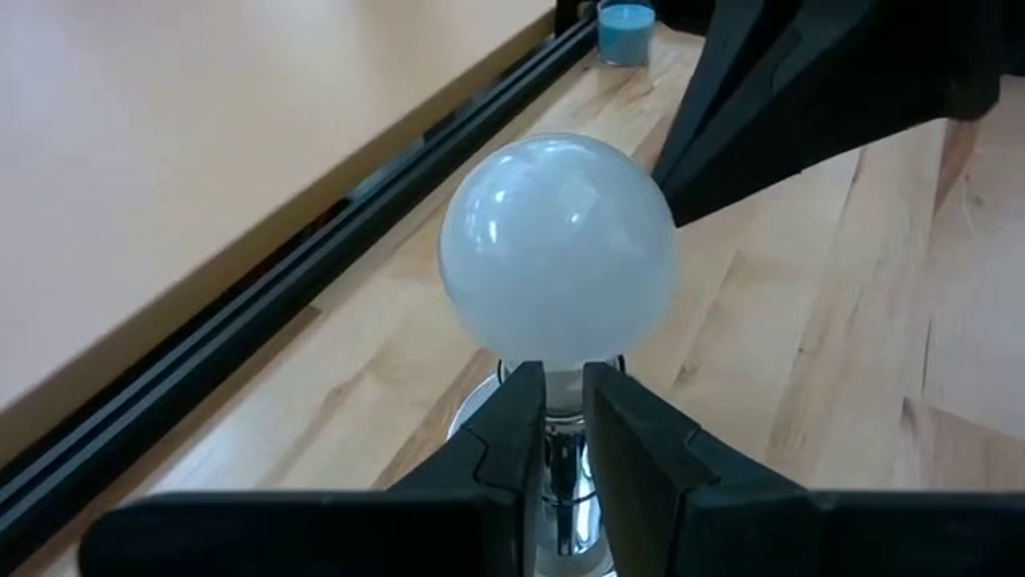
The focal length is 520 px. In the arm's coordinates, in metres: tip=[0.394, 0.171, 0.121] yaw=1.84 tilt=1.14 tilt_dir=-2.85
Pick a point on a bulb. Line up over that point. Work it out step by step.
Bulb: at (556, 254)
Spot straight below the gripper: (564, 383)
Gap right in the picture ≈ 0.000 m
Gap up in the picture ≈ 0.014 m
Picture right, in the arm's axes = (cos(yaw), sin(yaw)) = (cos(1.84), sin(1.84)) = (-0.266, 0.964)
Picture up, in the arm's axes = (-sin(yaw), cos(yaw)) = (-0.964, -0.266)
Move = gap right × picture right + gap up × picture up = 0.000 × (-0.266, 0.964) + 0.014 × (-0.964, -0.266) = (-0.013, -0.004) m
New position = tip + move = (0.394, 0.171) + (-0.013, -0.004) = (0.381, 0.167) m
Length of the move = √((-0.013)² + (-0.004)²) = 0.014 m
Lined up to begin with (within 0.02 m)? 0.014 < 0.02, so yes
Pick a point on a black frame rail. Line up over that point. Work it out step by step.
Black frame rail: at (66, 470)
Spot straight below the gripper: (564, 383)
Gap right in the picture ≈ -0.206 m
Gap up in the picture ≈ 0.038 m, after correcting for the viewing angle (in raw pixels, the point is below the landing spot)
Picture right, in the arm's axes = (cos(yaw), sin(yaw)) = (cos(1.84), sin(1.84)) = (-0.266, 0.964)
Picture up, in the arm's axes = (-sin(yaw), cos(yaw)) = (-0.964, -0.266)
Move = gap right × picture right + gap up × picture up = -0.206 × (-0.266, 0.964) + 0.038 × (-0.964, -0.266) = (0.018, -0.209) m
New position = tip + move = (0.394, 0.171) + (0.018, -0.209) = (0.412, -0.038) m
Length of the move = √(0.018² + (-0.209)²) = 0.210 m
Lined up to begin with (within 0.02 m)? 0.210 ≥ 0.02, so no
